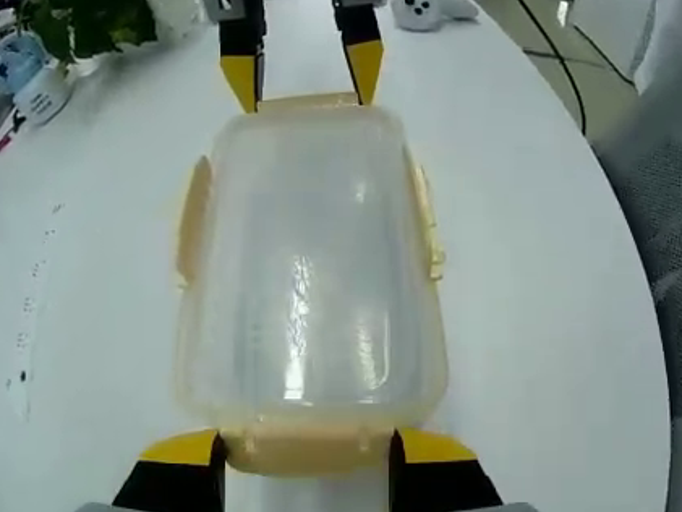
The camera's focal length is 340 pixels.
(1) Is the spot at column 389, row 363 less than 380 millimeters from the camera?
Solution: Yes
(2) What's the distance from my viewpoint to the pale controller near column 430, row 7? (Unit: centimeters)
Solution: 35.4
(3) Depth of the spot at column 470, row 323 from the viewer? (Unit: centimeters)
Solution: 20.8
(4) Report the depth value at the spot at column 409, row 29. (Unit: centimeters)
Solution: 38.1
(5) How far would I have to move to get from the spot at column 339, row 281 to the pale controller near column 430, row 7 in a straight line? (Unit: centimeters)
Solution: 39.7
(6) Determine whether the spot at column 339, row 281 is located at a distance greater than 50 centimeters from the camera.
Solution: No
